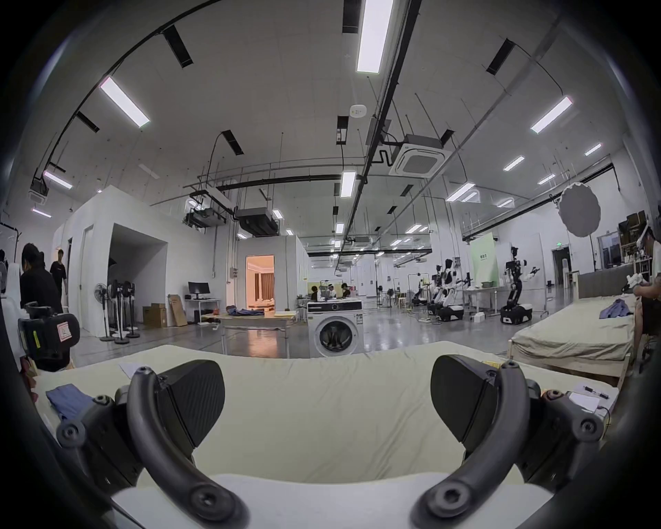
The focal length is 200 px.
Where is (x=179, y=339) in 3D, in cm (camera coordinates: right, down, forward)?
(-311.2, 154.0, 305.8)

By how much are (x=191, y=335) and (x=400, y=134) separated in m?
7.587

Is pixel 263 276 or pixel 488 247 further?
pixel 263 276

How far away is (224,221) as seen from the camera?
619.2cm

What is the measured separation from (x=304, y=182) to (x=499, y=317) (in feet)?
25.856

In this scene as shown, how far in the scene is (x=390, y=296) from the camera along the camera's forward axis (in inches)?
302.79

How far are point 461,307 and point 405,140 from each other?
13.317 ft

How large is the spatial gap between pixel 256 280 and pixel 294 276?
1590 mm

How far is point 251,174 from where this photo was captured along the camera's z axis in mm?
6249

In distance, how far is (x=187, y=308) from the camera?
4.780 m

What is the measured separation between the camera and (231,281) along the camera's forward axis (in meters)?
6.355

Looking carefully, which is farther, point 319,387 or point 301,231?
point 301,231

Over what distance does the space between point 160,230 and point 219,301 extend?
304.7cm

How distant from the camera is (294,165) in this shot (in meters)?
6.095

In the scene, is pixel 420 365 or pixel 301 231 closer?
pixel 420 365

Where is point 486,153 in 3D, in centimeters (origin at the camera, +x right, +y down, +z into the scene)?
(551.6, -396.0, 473.9)

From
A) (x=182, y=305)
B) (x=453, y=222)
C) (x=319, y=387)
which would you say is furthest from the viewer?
(x=453, y=222)

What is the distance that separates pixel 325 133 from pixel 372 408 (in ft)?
19.909

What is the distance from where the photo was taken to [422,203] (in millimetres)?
7589

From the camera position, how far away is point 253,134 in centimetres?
451.5

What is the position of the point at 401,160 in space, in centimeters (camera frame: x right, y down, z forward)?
(136.5, -200.4, 326.8)

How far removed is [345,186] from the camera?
14.820ft

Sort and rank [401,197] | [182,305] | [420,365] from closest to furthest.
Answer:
[420,365] → [182,305] → [401,197]
